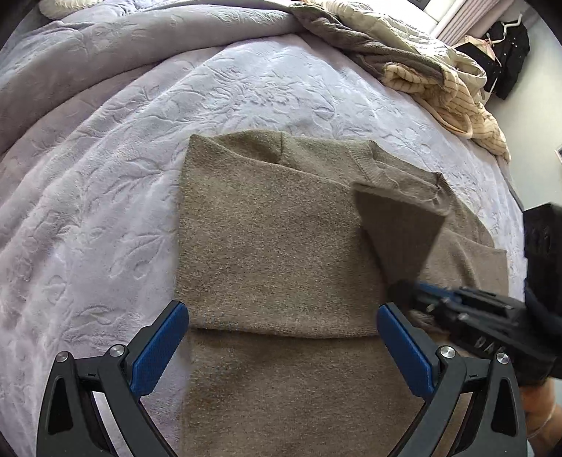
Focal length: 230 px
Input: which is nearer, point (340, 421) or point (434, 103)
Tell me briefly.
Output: Point (340, 421) is in front.
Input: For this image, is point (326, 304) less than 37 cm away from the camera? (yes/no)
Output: Yes
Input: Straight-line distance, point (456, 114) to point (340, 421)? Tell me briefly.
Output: I get 66 cm.
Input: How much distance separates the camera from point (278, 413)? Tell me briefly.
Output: Close to 12 cm.
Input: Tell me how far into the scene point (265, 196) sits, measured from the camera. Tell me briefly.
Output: 18 cm from the camera.
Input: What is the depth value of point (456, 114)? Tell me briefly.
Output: Maybe 39 cm.
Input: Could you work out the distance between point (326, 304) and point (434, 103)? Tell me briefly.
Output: It's about 54 cm.
